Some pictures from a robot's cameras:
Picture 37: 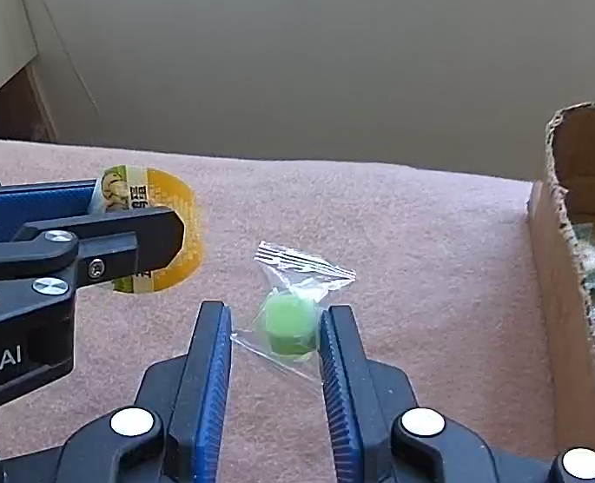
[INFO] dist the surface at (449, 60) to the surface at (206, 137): 363 mm
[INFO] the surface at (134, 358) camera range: 211 mm
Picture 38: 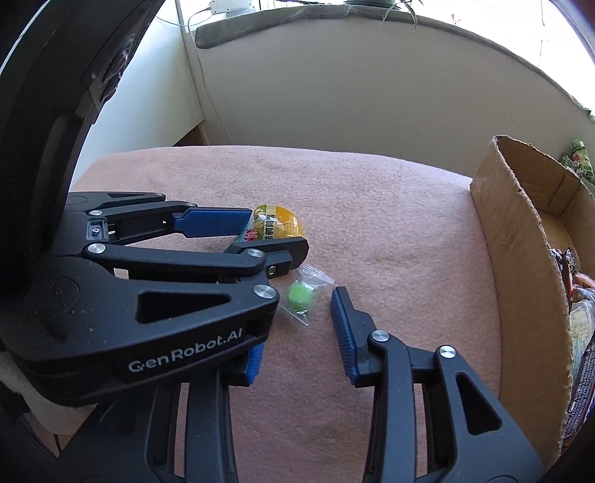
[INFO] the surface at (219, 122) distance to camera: 634 mm
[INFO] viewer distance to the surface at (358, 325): 83 mm
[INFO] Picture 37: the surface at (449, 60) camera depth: 612 mm
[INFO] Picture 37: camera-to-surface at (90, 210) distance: 158 mm
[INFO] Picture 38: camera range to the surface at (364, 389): 91 mm
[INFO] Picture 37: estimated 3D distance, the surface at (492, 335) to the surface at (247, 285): 108 mm
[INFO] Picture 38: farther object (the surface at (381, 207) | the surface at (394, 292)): The surface at (381, 207)
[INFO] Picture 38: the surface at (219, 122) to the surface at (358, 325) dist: 729 mm
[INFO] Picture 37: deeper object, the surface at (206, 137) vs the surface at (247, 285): The surface at (206, 137)
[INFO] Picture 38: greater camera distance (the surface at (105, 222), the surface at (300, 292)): The surface at (300, 292)
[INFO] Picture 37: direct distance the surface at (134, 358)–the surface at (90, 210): 79 mm
